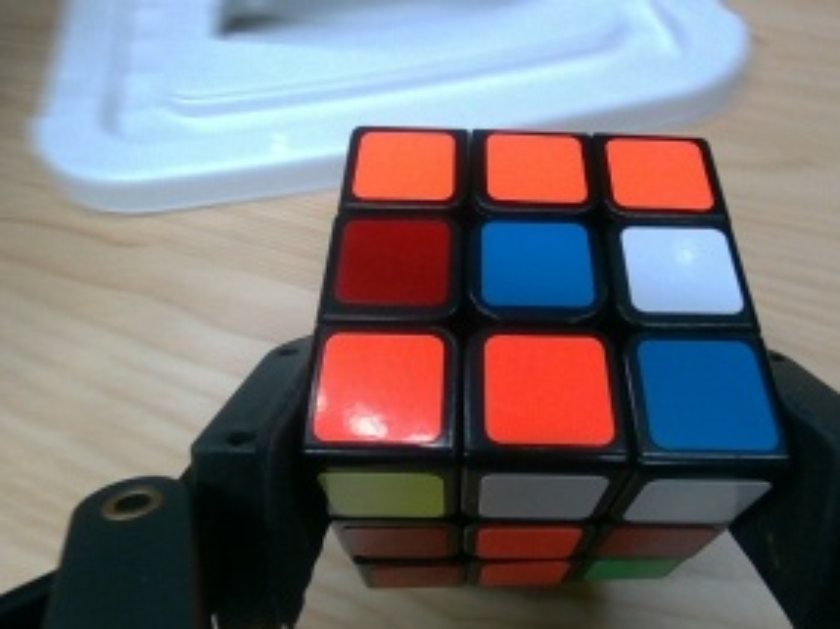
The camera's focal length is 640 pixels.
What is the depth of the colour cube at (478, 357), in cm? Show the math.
Actual size ≈ 5.3 cm
Endpoints: (315, 357), (765, 357)
Size in the image = 765 − 315 = 450 px
Distance from the camera = focal length × actual size / size in the image = 640 × 5.3 / 450 = 7.5 cm
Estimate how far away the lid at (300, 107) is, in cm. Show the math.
Actual size ≈ 22.4 cm
Endpoints: (42, 107), (718, 107)
Size in the image = 718 − 42 = 676 px
Distance from the camera = focal length × actual size / size in the image = 640 × 22.4 / 676 = 21.2 cm
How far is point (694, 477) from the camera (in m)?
0.07
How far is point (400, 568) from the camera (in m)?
0.10
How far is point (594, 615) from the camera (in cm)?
13.2
